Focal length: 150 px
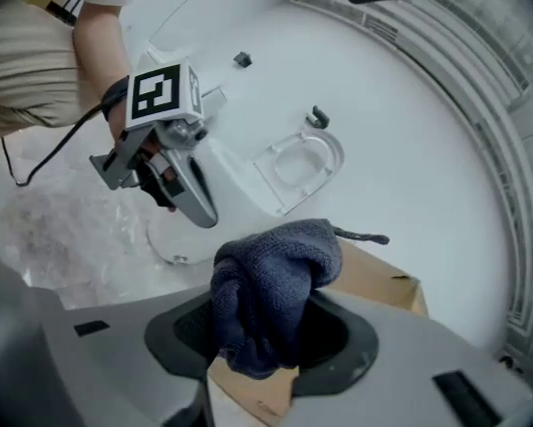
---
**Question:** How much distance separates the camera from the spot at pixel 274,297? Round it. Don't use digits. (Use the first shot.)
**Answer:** seven centimetres

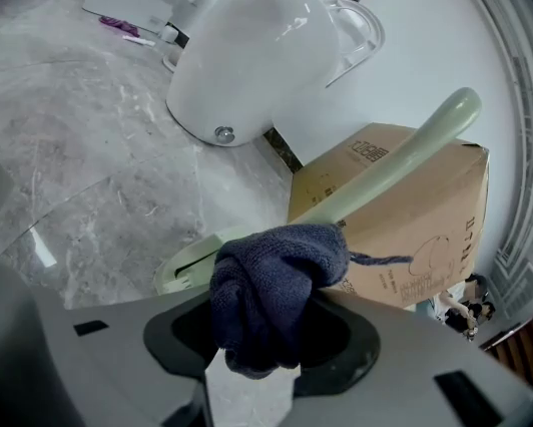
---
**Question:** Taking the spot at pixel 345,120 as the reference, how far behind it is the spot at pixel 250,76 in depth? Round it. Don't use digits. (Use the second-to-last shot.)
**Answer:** sixteen centimetres

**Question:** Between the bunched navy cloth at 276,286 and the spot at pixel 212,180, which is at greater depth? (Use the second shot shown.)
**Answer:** the spot at pixel 212,180

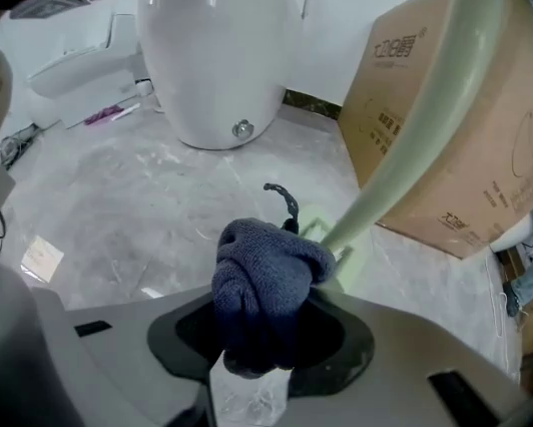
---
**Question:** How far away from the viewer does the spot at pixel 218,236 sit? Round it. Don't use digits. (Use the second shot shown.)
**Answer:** fifteen centimetres

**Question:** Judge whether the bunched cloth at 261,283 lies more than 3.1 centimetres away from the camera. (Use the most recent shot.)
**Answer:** yep

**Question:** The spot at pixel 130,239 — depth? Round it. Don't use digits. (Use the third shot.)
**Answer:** twenty-one centimetres

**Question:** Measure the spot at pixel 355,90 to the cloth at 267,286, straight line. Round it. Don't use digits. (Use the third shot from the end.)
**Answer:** one hundred fifty-nine centimetres

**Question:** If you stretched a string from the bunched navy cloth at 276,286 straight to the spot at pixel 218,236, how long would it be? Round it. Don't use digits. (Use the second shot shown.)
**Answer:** ten centimetres

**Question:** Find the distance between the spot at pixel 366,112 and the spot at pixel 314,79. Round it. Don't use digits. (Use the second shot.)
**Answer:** seventy-three centimetres

